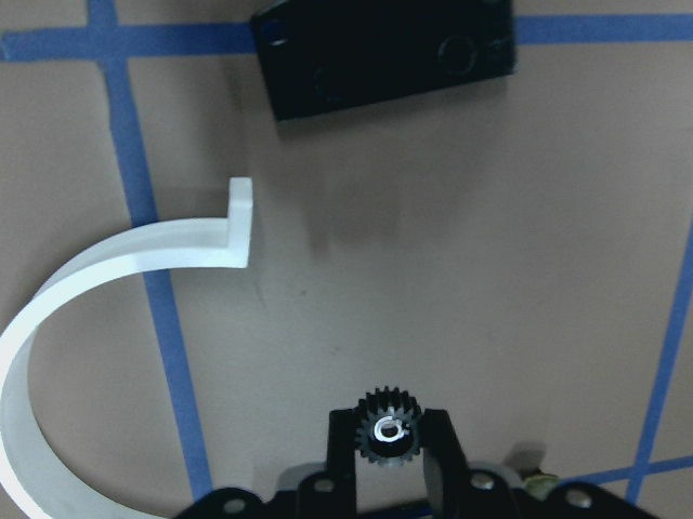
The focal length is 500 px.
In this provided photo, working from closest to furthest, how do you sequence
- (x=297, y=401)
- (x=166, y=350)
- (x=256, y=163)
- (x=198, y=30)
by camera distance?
(x=198, y=30) → (x=256, y=163) → (x=166, y=350) → (x=297, y=401)

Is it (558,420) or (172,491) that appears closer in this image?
(172,491)

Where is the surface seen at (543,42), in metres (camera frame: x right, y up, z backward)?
(0.073, 0.082, -0.188)

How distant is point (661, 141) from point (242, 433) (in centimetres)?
22.6

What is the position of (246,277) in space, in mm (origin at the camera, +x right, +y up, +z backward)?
(-42, -6, -203)

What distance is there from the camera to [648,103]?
20.5 cm

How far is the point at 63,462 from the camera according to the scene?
0.728 ft

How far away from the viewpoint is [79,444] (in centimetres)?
22.0

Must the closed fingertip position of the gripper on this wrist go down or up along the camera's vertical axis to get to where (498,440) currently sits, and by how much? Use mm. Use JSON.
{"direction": "down", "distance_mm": 37}

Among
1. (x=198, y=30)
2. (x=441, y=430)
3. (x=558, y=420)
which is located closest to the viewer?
(x=441, y=430)

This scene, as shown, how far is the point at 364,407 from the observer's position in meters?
0.151

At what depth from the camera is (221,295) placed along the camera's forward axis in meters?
0.204

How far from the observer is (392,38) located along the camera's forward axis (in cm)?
16.8

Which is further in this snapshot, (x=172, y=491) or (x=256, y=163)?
(x=172, y=491)

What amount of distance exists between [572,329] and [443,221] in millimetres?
93

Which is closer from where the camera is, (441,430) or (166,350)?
(441,430)

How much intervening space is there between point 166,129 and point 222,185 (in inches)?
1.07

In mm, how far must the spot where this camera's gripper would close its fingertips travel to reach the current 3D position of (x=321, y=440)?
91

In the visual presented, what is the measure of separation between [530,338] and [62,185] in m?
0.209

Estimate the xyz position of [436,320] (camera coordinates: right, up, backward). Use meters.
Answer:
(0.040, -0.027, -0.228)

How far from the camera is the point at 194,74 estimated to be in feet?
0.560

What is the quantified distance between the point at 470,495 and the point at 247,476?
0.539ft

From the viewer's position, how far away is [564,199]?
0.216 meters

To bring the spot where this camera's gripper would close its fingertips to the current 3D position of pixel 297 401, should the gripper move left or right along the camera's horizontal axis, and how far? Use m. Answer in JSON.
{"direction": "left", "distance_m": 0.036}

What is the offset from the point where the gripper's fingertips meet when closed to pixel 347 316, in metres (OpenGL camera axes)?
(-0.013, 0.034, -0.058)

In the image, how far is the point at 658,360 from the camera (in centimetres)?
26.4

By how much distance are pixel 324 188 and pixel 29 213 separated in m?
0.106
